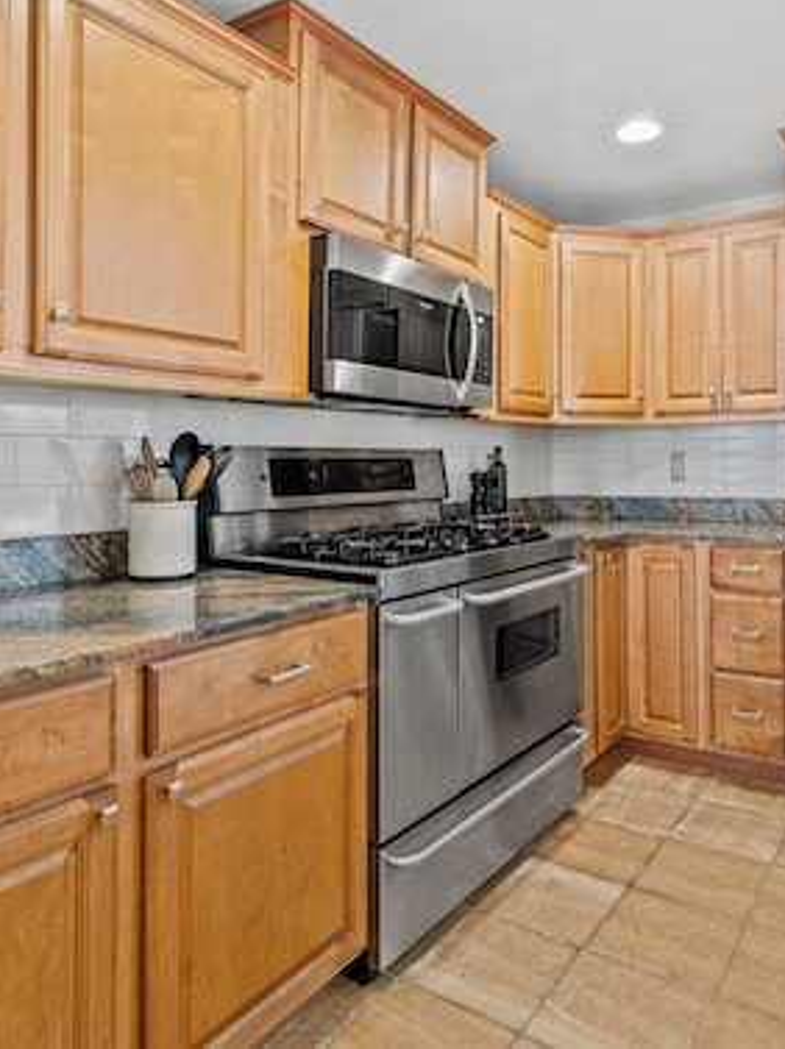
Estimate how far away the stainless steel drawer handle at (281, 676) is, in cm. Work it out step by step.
Endpoints: (258, 682), (312, 665)
Actual size ≈ 10.9 cm
Size in pixels = √((312 - 258)² + (682 - 665)²) = 57 px
Focal length ≈ 800 px
Depth = focal length · actual size / size in pixels = 800 · 10.9 / 57 = 153.0 cm
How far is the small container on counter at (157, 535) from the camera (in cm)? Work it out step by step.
Endpoints: (162, 500), (162, 580)
Actual size ≈ 18.7 cm
Size in pixels = 580 - 500 = 80 px
Depth = focal length · actual size / size in pixels = 800 · 18.7 / 80 = 187.0 cm
